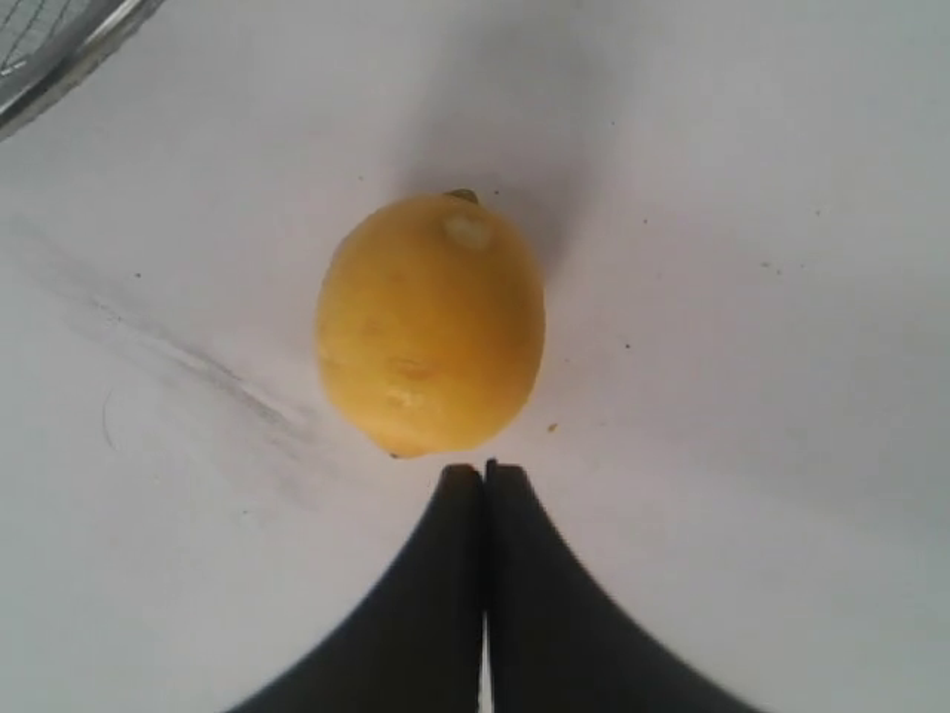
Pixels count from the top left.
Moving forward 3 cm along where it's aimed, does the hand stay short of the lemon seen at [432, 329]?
yes
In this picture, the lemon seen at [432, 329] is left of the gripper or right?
left
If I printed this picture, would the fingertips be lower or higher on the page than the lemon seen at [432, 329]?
lower
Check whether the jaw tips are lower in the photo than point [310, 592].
no
